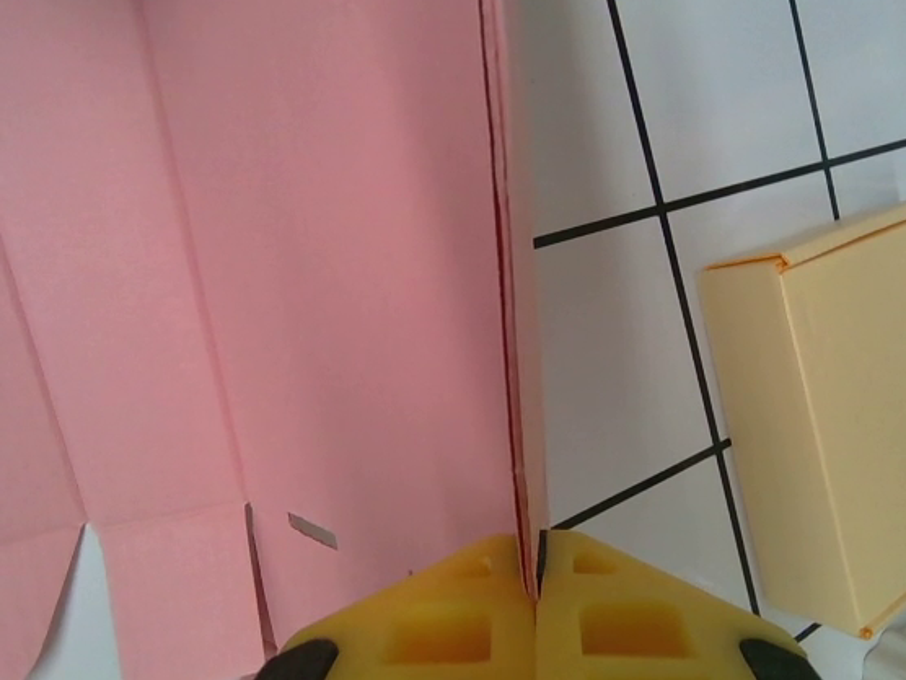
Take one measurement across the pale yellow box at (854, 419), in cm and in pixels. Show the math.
Physical size ≈ 15.0 cm
Opposite edges: (816, 232), (895, 612)
Size in pixels = √((895 - 816)² + (612 - 232)²) = 388 px
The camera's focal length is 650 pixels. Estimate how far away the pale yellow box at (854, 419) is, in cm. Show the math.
Distance = focal length · physical size / size in pixels = 650 · 15.0 / 388 = 25.1 cm
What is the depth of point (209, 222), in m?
0.160
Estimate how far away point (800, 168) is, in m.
0.286
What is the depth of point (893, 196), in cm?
31.6
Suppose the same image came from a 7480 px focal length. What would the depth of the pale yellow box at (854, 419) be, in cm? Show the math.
Distance = focal length · physical size / size in pixels = 7480 · 15.0 / 388 = 289.2 cm
